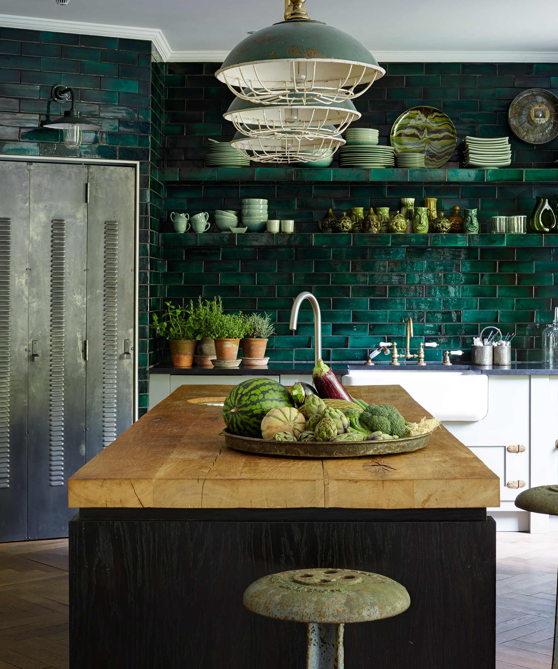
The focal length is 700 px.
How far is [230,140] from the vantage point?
16.4 ft

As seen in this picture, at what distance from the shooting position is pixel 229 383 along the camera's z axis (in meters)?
4.43

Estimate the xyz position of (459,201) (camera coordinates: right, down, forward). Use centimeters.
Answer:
(130, -96, 507)

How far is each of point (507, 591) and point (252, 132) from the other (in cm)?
248

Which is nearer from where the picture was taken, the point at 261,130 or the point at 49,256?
the point at 261,130

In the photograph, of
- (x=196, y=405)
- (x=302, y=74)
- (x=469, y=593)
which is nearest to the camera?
(x=469, y=593)

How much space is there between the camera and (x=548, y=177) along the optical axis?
15.8ft

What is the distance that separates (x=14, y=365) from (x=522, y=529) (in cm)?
331

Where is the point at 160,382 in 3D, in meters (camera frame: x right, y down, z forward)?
(-0.76, 0.31, 4.52)

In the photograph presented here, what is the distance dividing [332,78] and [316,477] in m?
1.23

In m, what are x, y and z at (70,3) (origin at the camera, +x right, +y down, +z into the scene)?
(-1.20, -1.90, 4.05)

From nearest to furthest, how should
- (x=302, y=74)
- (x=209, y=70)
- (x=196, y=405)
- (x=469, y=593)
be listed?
(x=469, y=593)
(x=302, y=74)
(x=196, y=405)
(x=209, y=70)

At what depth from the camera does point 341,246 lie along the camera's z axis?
4.90 m

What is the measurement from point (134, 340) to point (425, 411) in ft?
7.71

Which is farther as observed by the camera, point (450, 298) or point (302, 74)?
point (450, 298)

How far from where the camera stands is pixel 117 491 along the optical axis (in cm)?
155

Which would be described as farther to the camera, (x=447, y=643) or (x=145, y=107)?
(x=145, y=107)

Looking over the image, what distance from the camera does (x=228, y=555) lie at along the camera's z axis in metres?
1.60

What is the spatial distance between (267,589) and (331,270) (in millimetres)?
3797

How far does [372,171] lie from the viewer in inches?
187

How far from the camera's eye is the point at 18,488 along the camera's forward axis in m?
4.22

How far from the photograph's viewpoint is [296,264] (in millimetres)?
5039

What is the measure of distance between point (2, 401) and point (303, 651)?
3090 millimetres
